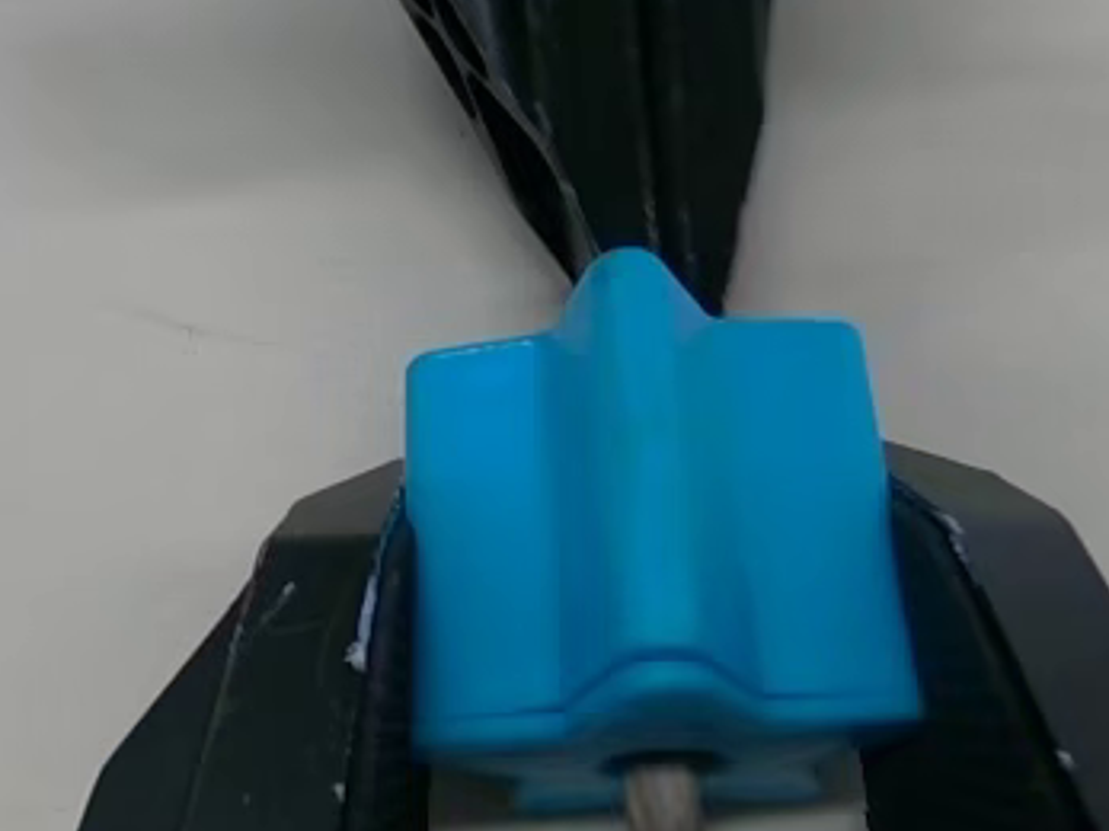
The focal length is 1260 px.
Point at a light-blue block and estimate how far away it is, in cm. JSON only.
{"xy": [659, 538], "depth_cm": 7.3}
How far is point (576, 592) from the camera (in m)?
0.076
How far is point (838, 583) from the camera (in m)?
0.076
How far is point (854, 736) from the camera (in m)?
0.076
